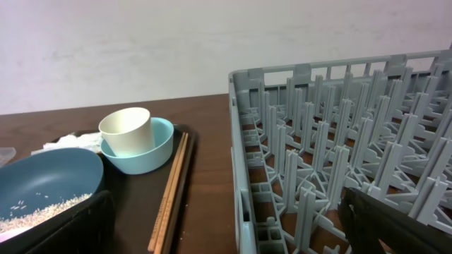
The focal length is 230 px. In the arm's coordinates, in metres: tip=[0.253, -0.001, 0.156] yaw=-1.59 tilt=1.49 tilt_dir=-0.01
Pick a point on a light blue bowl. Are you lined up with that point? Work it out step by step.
Light blue bowl: at (138, 164)
Spot straight below the gripper: below the image
Offset right in the image ≈ -0.148 m
Offset up in the image ≈ 0.205 m
Image right, in the arm's axes = (cos(yaw), sin(yaw)) = (cos(-1.59), sin(-1.59)) = (-0.019, -1.000)
Image up, in the arm's axes = (-sin(yaw), cos(yaw)) = (1.000, -0.019)
Move = offset right * image right + offset up * image up = -0.148 * (-0.019, -1.000) + 0.205 * (1.000, -0.019) = (0.208, 0.144) m
New position = tip + move = (0.253, -0.001) + (0.208, 0.144) = (0.461, 0.143) m
Length of the move = sqrt(0.208^2 + 0.144^2) = 0.253 m
Lined up (within 0.02 m)? 0.253 >= 0.02, so no
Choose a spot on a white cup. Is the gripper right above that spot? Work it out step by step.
White cup: at (120, 136)
Spot straight below the gripper: below the image
Offset right in the image ≈ -0.157 m
Offset up in the image ≈ 0.203 m
Image right, in the arm's axes = (cos(yaw), sin(yaw)) = (cos(-1.59), sin(-1.59)) = (-0.019, -1.000)
Image up, in the arm's axes = (-sin(yaw), cos(yaw)) = (1.000, -0.019)
Move = offset right * image right + offset up * image up = -0.157 * (-0.019, -1.000) + 0.203 * (1.000, -0.019) = (0.206, 0.153) m
New position = tip + move = (0.253, -0.001) + (0.206, 0.153) = (0.459, 0.152) m
Length of the move = sqrt(0.206^2 + 0.153^2) = 0.257 m
Lined up (within 0.02 m)? 0.257 >= 0.02, so no
